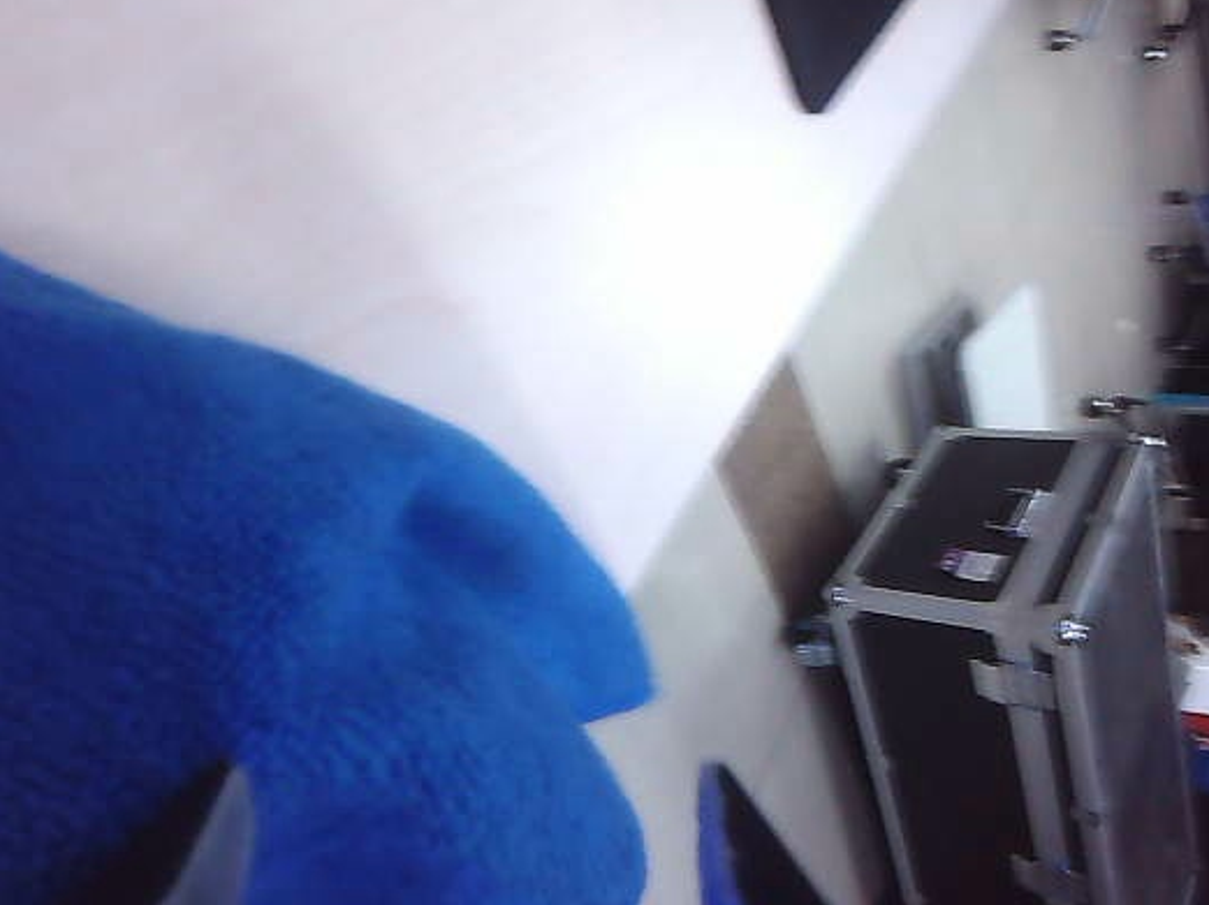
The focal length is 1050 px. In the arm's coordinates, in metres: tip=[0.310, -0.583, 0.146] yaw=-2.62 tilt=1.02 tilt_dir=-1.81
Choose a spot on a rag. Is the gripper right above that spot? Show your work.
Rag: pixel (158, 582)
Spot straight below the gripper: (246, 718)
Offset right in the picture ≈ -0.007 m
Offset up in the picture ≈ 0.014 m
Picture right, in the arm's axes = (cos(yaw), sin(yaw)) = (cos(-2.62), sin(-2.62)) = (-0.867, -0.498)
Picture up, in the arm's axes = (-sin(yaw), cos(yaw)) = (0.498, -0.867)
Move = offset right × picture right + offset up × picture up = -0.007 × (-0.867, -0.498) + 0.014 × (0.498, -0.867) = (0.013, -0.009) m
New position = tip + move = (0.310, -0.583) + (0.013, -0.009) = (0.323, -0.592) m
Distance to move = √(0.013² + (-0.009)²) = 0.016 m
Lined up (within 0.02 m)? 0.016 < 0.02, so yes
